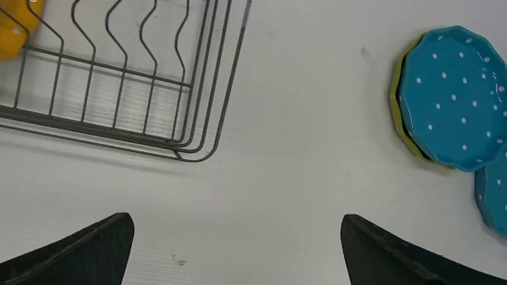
**Measuring sideways from the olive plate seen at column 396, row 111, which edge of the frame, right or left, could a ruler reach only in the longest distance? Answer in JSON.**
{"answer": "left"}

**Would pulling the rack seen at column 146, row 64 to the left bring it closer to the centre of the photo? Answer in JSON.**
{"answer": "no"}

